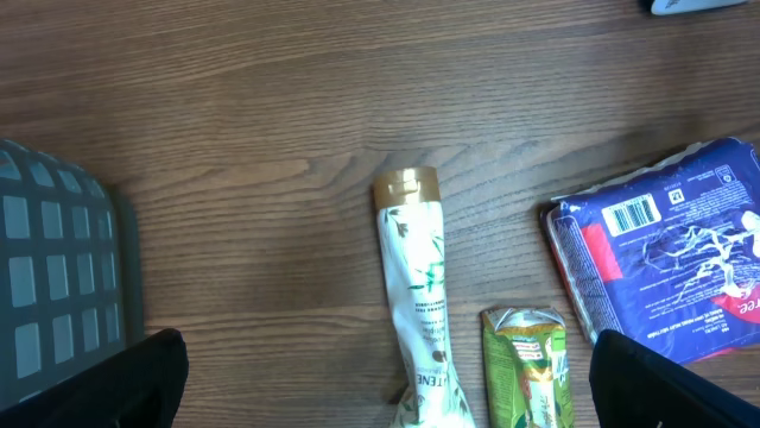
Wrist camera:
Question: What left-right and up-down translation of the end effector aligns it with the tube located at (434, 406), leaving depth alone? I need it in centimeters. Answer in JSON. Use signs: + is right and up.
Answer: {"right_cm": 3.5, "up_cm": -14.7}

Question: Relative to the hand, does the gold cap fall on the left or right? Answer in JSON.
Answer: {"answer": "right"}

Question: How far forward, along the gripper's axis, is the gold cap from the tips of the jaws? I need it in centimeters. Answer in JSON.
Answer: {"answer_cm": 17.9}

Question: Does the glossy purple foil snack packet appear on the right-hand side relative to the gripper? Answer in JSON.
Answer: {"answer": true}

